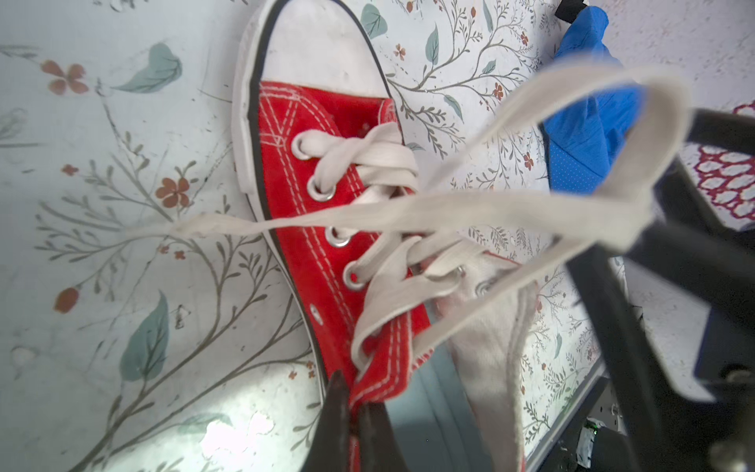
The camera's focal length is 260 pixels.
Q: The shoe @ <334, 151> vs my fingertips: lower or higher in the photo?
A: higher
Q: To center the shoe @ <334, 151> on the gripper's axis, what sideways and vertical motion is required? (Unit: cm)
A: left by 0.9 and up by 6.9
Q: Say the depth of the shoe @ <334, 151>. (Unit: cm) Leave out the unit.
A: 9.8
